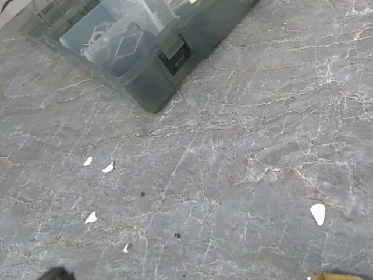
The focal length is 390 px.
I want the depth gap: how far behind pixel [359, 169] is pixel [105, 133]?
About 0.162 m.
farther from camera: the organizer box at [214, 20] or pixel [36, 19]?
Pixel [36, 19].
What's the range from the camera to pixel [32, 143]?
About 0.451 m.
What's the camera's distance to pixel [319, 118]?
About 0.268 m.
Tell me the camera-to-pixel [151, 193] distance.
About 0.315 m.
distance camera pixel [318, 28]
About 0.322 m.
